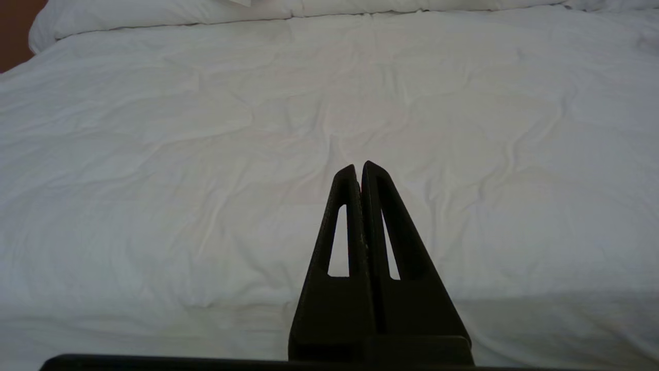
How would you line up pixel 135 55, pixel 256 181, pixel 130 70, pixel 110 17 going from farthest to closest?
pixel 110 17 → pixel 135 55 → pixel 130 70 → pixel 256 181

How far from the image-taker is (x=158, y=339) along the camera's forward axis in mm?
409

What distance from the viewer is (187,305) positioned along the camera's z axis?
39.4 cm

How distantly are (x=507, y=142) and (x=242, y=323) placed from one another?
50.0cm

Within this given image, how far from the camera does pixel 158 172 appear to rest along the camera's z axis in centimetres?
51.9

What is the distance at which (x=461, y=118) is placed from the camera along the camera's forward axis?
2.030 feet

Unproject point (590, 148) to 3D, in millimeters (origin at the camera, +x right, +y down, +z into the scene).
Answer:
(429, -66, 543)

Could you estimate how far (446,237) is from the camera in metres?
0.42

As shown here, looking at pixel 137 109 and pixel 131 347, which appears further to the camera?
pixel 137 109

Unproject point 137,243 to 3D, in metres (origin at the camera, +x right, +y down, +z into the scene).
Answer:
(-0.247, 0.071, 0.425)

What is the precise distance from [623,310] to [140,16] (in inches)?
50.80

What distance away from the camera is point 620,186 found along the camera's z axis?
476 mm

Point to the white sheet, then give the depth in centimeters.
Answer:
(205, 154), 55.0 centimeters

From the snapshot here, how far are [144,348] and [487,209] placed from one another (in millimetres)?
483

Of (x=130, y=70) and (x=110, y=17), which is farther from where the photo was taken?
(x=110, y=17)

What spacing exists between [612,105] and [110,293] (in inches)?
35.19

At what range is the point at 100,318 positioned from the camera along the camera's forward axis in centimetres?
39.6

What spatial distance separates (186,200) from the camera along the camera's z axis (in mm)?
475
